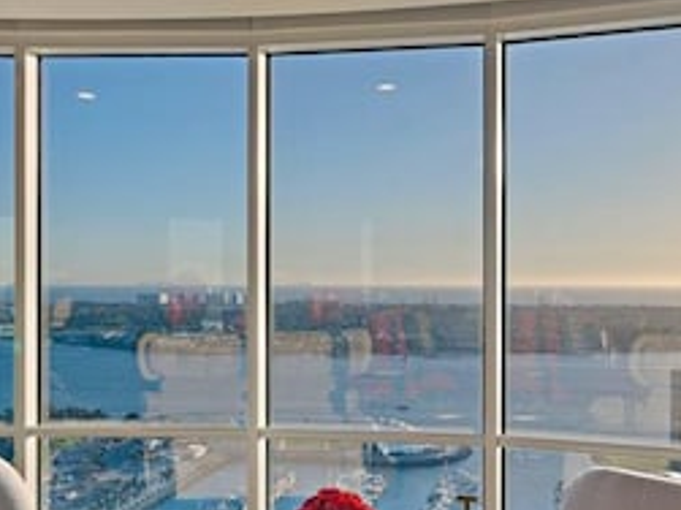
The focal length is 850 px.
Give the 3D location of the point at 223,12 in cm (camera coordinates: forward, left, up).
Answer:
(374, 51, 106)

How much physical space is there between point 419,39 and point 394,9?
183 mm

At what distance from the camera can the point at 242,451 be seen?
4191mm

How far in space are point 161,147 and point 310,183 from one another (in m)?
0.78

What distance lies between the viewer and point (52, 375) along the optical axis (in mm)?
4302

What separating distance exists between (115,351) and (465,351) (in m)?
1.75

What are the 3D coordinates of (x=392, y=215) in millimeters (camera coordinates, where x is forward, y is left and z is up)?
(4094, -253, 188)

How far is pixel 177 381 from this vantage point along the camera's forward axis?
4.26 meters

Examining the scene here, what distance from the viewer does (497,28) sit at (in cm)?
384

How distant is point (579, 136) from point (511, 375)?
1.14 meters

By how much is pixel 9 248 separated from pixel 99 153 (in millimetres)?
644

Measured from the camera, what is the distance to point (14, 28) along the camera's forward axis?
4188 mm

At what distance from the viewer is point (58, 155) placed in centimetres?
431

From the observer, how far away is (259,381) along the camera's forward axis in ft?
13.6

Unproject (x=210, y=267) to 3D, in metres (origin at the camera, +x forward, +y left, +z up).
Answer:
(4.22, 0.64, -0.06)

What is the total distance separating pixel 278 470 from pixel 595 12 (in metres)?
2.60

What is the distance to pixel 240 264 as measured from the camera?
13.7ft

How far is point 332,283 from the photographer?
4.14m
